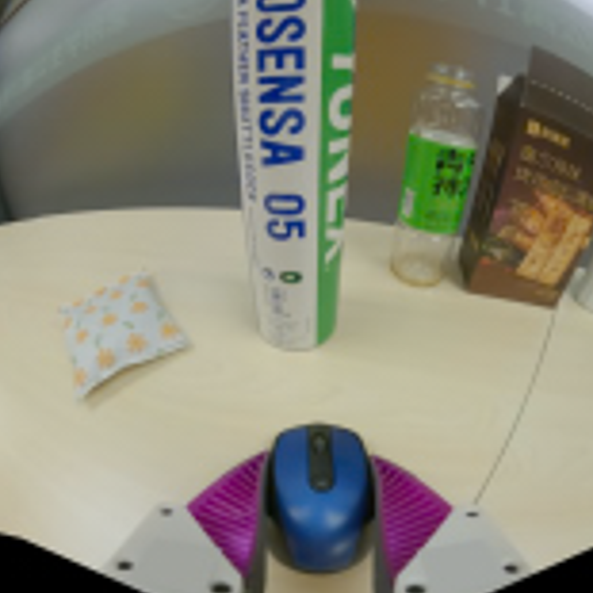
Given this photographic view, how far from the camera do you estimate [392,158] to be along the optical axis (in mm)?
452

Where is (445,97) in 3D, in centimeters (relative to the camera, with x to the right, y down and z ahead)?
(10.9, -15.6, 20.3)

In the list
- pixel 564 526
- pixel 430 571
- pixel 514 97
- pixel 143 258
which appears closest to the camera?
pixel 430 571

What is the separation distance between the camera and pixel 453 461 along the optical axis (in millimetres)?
181

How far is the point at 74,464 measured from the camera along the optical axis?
18.0cm

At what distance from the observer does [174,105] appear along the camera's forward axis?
0.450m

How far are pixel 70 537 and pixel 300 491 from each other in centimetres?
17.7

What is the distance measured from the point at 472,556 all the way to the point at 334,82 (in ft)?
0.638

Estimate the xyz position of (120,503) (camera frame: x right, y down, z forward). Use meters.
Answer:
(-0.118, 0.129, 0.163)

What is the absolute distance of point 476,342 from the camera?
25.6cm

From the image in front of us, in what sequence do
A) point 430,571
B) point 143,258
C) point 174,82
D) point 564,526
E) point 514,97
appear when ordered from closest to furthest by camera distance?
point 430,571
point 564,526
point 514,97
point 143,258
point 174,82

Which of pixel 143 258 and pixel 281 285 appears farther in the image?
pixel 143 258

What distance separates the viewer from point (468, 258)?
30.9cm

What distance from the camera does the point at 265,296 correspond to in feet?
0.744

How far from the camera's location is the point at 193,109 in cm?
45.0

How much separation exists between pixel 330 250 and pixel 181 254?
225 mm

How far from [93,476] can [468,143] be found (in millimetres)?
372

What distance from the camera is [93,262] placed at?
0.377 m

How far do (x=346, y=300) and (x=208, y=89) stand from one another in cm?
38.9

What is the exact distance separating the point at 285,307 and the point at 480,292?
20.4 cm

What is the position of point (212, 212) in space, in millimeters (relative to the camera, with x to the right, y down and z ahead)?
(-118, -119, 449)

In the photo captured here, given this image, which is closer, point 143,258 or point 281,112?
point 281,112

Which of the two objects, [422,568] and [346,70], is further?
[346,70]
